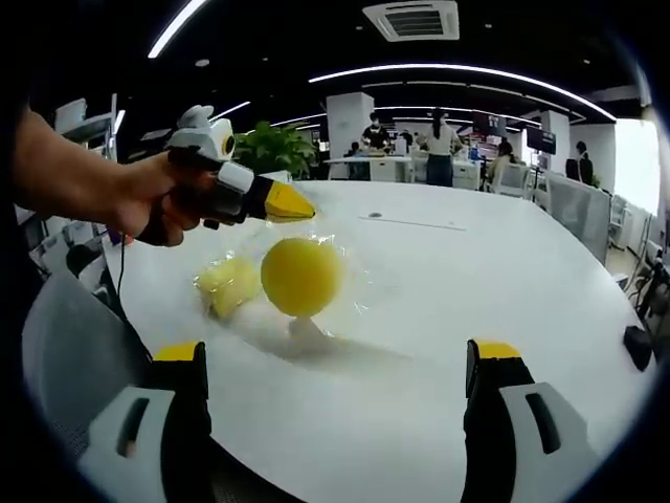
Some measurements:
Input: Find any counter and give the pixel.
Output: x=450, y=283
Input: Depth to point x=345, y=320, please. Use centimeters.
Output: 26.2 cm.
Input: In three-dimensional space, how far apart are point x=385, y=365 and point x=345, y=123, in centimeters?
Output: 590.5 cm.
Input: Does the round yellow block fall at a range of less than 9 cm from the camera? (Y/N)
Output: N.
